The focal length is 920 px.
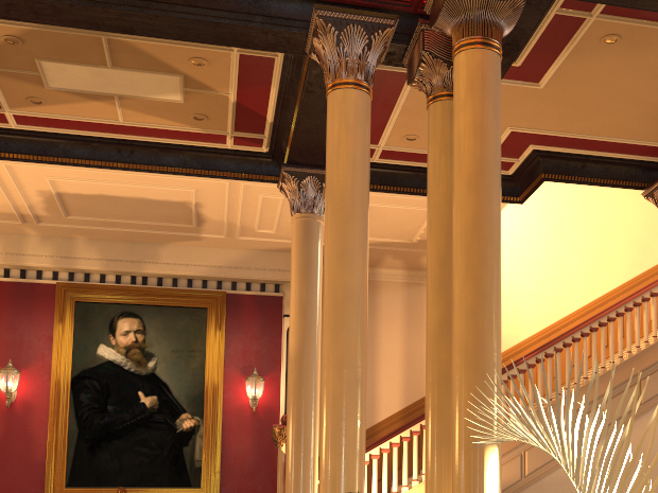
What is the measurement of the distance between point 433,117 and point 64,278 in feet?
29.5

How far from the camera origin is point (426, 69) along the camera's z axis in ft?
25.7

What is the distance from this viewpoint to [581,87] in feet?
30.6

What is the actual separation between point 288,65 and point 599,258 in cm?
939

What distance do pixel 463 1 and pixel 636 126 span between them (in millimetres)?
3914

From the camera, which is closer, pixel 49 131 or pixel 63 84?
pixel 63 84

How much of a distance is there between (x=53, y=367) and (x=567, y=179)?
27.3ft

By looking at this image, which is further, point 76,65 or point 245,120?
point 245,120

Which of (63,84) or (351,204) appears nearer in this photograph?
(351,204)

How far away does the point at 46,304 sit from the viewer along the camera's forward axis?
15.0m

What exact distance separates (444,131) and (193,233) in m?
7.47

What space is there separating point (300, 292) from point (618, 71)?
4.01 metres

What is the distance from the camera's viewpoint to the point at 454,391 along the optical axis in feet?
20.8

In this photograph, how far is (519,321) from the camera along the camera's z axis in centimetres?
1612

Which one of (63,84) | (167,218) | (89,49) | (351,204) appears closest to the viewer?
(351,204)

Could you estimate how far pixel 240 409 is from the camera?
1483 cm

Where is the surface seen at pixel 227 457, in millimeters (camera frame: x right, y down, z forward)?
(-1579, 3318, 14583)

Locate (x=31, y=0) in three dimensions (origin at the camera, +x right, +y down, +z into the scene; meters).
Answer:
(-2.24, -1.80, 7.85)

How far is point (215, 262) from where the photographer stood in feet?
49.5

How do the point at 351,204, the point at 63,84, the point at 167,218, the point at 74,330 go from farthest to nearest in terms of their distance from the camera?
1. the point at 74,330
2. the point at 167,218
3. the point at 63,84
4. the point at 351,204

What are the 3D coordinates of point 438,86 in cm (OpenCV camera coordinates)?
(88, -128, 781)

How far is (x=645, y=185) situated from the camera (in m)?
11.0

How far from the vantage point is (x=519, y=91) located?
31.1 ft
